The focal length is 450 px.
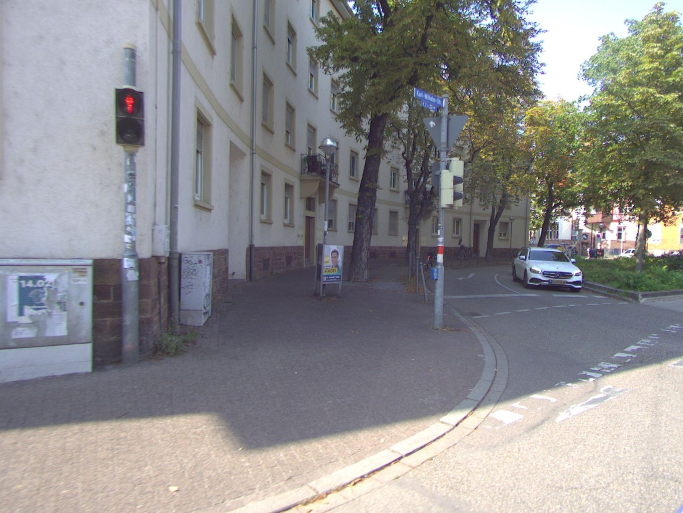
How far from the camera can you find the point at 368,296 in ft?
37.2

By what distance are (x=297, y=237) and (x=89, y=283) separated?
15.0m

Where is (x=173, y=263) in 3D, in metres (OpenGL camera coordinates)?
(-2.23, -0.09, -6.05)

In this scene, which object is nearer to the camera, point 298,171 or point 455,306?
point 455,306

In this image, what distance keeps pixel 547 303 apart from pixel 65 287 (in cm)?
1069

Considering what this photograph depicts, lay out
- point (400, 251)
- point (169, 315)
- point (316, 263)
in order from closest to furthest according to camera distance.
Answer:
1. point (169, 315)
2. point (316, 263)
3. point (400, 251)

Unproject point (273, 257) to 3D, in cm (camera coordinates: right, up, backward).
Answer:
(-241, -3, -1625)

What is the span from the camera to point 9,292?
4.24m

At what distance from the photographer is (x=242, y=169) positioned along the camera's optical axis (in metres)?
12.8

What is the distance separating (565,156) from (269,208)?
2385cm

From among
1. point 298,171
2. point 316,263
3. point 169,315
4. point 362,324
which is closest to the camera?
point 169,315

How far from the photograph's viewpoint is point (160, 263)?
5.53m

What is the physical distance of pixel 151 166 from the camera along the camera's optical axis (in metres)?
5.18

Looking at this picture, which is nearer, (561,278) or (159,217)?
(159,217)

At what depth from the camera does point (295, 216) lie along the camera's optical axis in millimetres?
19110

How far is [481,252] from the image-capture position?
137 feet

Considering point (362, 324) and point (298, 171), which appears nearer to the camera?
point (362, 324)

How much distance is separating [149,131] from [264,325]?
317cm

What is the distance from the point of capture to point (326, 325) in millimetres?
7534

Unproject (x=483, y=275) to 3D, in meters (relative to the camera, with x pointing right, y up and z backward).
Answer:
(6.64, -0.84, -20.81)

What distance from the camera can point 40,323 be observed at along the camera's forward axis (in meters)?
4.36

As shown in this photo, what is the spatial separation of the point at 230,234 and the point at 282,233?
194 inches

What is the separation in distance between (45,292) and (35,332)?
0.37 m
